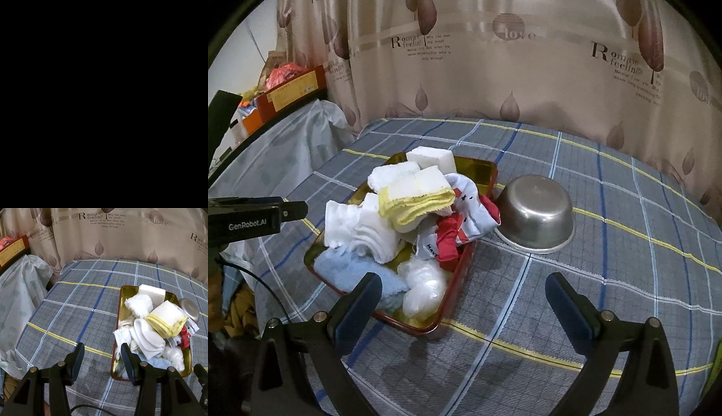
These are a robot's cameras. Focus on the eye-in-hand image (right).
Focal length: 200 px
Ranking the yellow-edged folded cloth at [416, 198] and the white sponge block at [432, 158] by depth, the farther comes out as the white sponge block.
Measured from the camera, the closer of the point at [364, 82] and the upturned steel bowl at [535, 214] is the upturned steel bowl at [535, 214].
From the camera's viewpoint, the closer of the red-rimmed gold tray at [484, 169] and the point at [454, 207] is the point at [454, 207].
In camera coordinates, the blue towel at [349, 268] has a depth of 18 cm.
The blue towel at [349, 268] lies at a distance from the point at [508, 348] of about 18 cm.
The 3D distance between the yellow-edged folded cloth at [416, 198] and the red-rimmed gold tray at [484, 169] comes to 14 cm.
